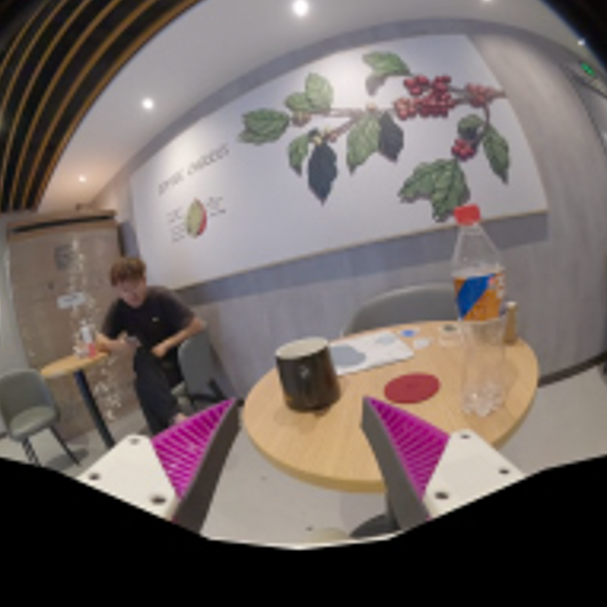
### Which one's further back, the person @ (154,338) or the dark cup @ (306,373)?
The person

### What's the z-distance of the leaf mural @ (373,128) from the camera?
1.22m

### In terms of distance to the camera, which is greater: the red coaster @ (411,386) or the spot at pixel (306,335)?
The spot at pixel (306,335)

